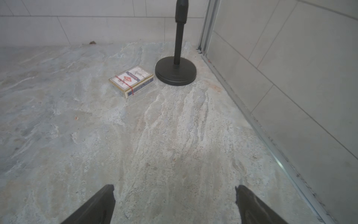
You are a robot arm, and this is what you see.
If the gripper moves 42cm in the direction it points, is it still short of the red-and-white card box seen at <131, 79>, or not? (Y/N) Answer: N
How far must you still advance to be level with the black stand seen at <175, 73>? Answer: ~28.9cm
how much do we translate the arm in the plane normal to the approach direction to target the red-and-white card box seen at <131, 79> Answer: left by 10.3cm, then up by 2.9cm
Is the black stand seen at <175, 73> higher or lower than the gripper's aim point in the wrist camera, and by what distance? Answer: up by 3.7cm
How much left-right adjustment before the fingers are lined up with the black stand seen at <175, 73>? Answer: right by 0.2cm
